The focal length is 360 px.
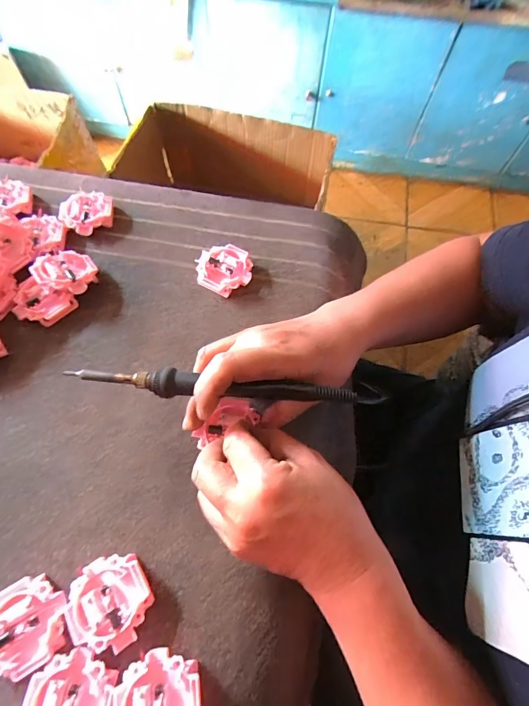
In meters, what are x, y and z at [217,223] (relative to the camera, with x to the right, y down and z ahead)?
(-0.051, -0.142, 0.400)

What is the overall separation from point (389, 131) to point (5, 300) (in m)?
1.309

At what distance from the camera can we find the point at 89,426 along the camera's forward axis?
0.307 meters

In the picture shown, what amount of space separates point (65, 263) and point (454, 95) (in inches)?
50.76

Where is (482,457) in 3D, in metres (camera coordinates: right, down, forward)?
(0.179, 0.086, 0.299)

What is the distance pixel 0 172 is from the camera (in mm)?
429

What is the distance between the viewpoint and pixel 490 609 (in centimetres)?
24.5

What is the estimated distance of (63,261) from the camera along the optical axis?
13.91 inches

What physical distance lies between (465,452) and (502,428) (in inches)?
1.96

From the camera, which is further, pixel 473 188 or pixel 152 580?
pixel 473 188

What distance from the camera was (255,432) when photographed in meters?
0.277

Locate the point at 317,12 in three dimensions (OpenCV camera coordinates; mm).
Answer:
(143, -924, 989)

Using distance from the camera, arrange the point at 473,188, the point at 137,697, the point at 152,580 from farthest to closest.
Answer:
the point at 473,188 > the point at 152,580 > the point at 137,697

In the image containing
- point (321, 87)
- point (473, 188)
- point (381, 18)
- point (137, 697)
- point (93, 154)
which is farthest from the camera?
point (473, 188)

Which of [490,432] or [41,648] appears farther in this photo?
[490,432]

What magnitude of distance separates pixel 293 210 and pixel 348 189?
1.085 meters

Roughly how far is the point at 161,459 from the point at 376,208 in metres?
1.262

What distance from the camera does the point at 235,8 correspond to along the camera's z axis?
1015 millimetres

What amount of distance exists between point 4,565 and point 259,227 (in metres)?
0.367

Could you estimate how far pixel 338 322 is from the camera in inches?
11.46

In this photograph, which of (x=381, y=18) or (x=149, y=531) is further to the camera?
(x=381, y=18)

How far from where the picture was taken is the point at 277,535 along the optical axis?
21.6cm

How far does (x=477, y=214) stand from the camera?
52.47 inches
